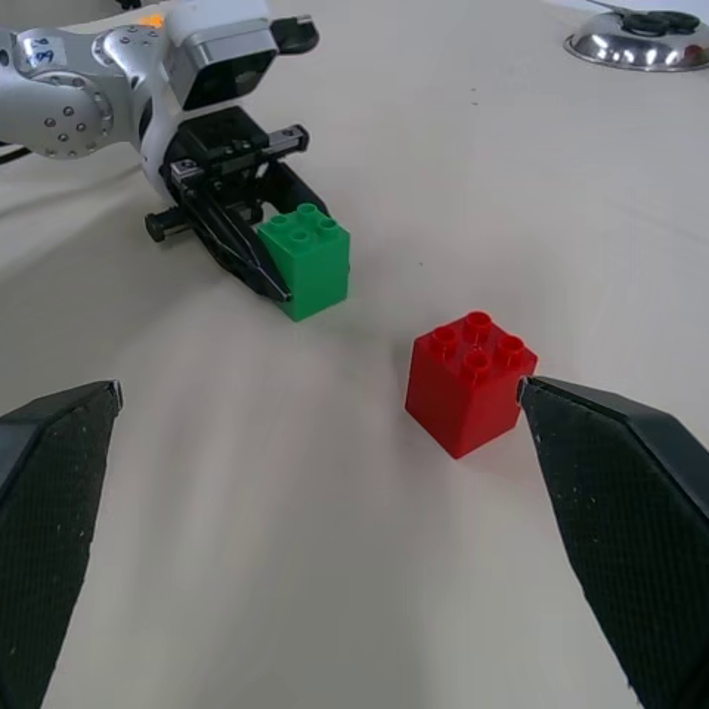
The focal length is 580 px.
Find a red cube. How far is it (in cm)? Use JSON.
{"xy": [468, 381], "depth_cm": 19.4}
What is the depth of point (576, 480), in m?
0.085
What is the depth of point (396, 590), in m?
0.185
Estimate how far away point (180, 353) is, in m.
0.262
